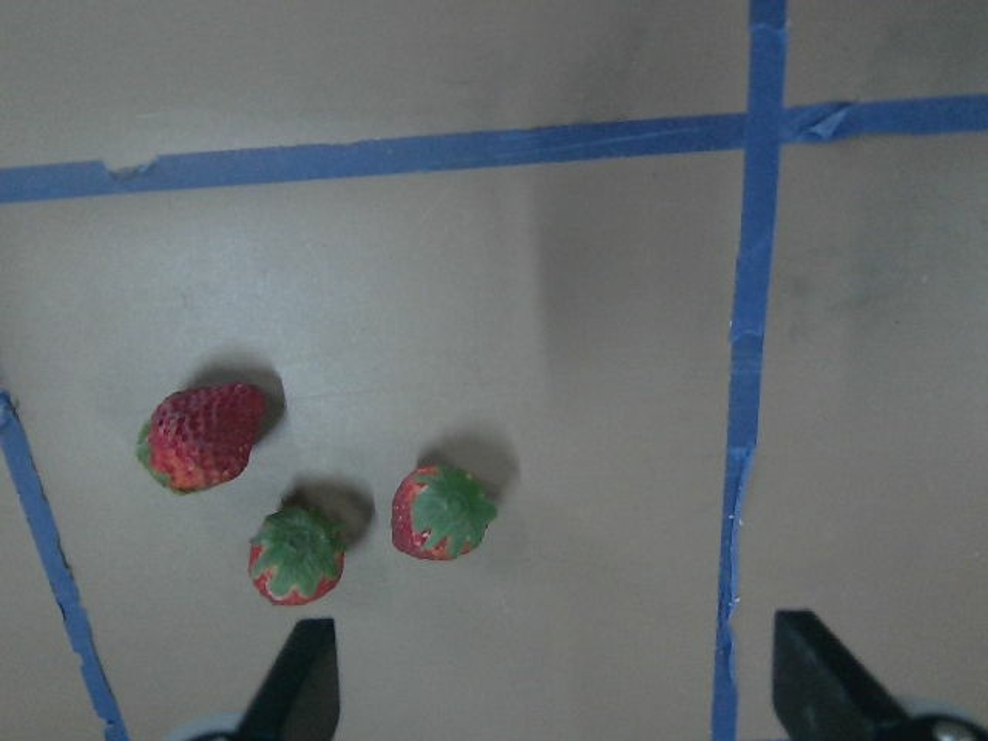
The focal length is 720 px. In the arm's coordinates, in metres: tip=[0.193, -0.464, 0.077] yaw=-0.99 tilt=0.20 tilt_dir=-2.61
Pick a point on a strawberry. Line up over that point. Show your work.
Strawberry: at (443, 513)
Going straight down, the gripper lands at: (536, 469)
Error right in the picture ≈ -0.029 m
Error up in the picture ≈ 0.000 m
Picture right, in the arm's axes = (cos(yaw), sin(yaw)) = (cos(-0.99), sin(-0.99)) = (0.549, -0.836)
Picture up, in the arm's axes = (-sin(yaw), cos(yaw)) = (0.836, 0.549)
Move = error right * picture right + error up * picture up = -0.029 * (0.549, -0.836) + 0.000 * (0.836, 0.549) = (-0.016, 0.024) m
Goal = tip + move = (0.193, -0.464) + (-0.016, 0.024) = (0.177, -0.440) m
Distance to move = sqrt((-0.016)^2 + 0.024^2) = 0.029 m
Already lined up (within 0.02 m)? 0.029 >= 0.02, so no
